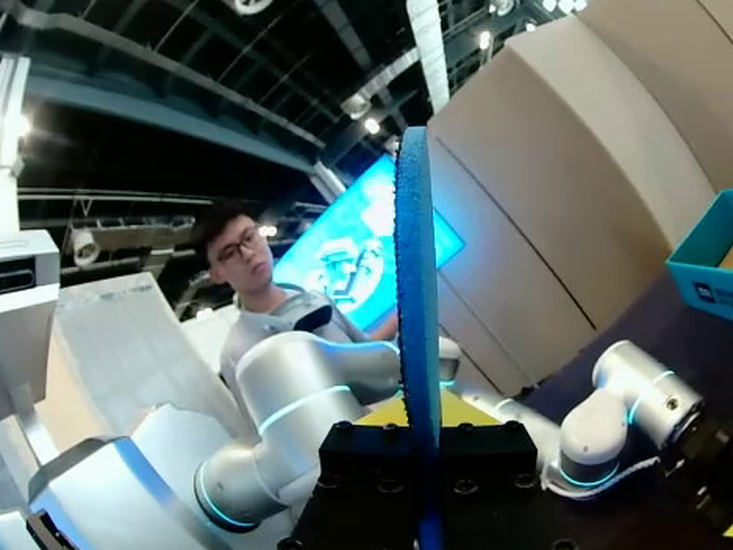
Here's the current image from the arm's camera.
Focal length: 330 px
distance the point at <543, 164> to the point at <269, 72> (m): 5.36
the point at <672, 200> z distance from camera (m): 1.20
sensor-to-point at <472, 189> distance (m): 1.80
measured depth of the point at <346, 94> (m): 6.28
farther from camera (the point at <269, 72> vs the point at <589, 255>): point at <269, 72>
